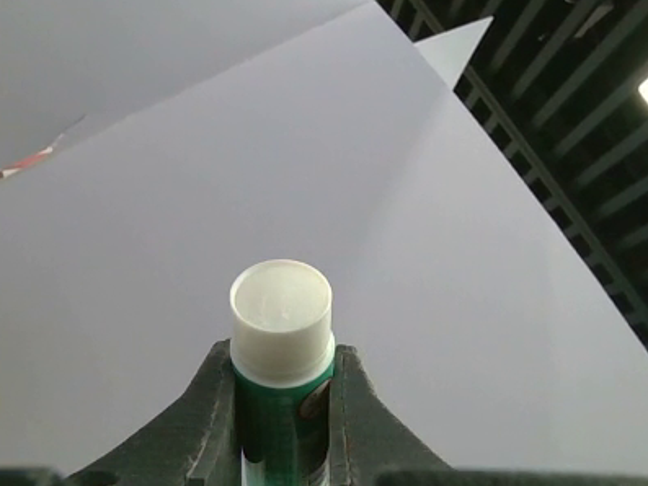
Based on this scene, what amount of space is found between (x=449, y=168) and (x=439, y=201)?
0.053 m

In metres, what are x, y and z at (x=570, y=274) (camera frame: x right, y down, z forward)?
(0.344, 0.045, 0.893)

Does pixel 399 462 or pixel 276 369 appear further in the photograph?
pixel 276 369

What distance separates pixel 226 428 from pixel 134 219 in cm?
82.4

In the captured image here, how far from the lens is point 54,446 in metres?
0.780

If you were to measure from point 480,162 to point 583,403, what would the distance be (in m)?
0.364

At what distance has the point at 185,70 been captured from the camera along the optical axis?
92.2 centimetres

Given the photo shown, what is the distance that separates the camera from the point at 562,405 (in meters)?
0.836

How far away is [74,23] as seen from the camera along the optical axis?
0.739 m

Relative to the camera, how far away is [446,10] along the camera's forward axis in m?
2.878

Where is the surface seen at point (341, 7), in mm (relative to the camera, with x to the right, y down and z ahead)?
(27, -359, 995)

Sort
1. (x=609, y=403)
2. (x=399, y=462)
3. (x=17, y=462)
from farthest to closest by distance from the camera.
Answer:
(x=609, y=403) → (x=17, y=462) → (x=399, y=462)

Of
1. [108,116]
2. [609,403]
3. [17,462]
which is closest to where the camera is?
[17,462]

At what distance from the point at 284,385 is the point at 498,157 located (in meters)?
0.878

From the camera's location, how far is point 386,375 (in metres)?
0.835

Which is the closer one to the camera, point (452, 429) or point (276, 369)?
point (276, 369)

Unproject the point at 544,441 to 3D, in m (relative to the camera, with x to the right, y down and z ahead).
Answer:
(0.287, 0.259, 0.821)

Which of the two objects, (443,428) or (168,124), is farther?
(168,124)

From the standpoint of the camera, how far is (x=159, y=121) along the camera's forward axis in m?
0.929

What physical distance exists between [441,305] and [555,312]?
0.159 m

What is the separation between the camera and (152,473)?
7.5cm

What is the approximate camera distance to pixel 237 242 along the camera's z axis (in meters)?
0.878

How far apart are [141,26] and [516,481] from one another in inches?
33.54
